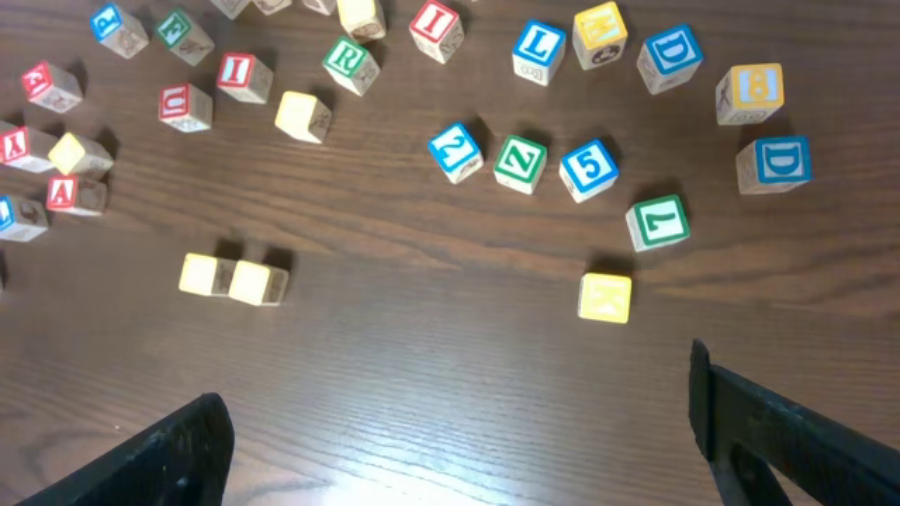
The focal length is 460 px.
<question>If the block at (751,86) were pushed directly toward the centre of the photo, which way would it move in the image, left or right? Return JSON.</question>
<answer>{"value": "left"}</answer>
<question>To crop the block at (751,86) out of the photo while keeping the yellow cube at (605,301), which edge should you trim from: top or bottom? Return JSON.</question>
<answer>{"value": "top"}</answer>
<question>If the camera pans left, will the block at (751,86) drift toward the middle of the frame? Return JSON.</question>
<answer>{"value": "no"}</answer>
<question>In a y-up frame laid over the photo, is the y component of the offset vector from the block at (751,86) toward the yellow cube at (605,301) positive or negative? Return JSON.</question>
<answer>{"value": "negative"}</answer>
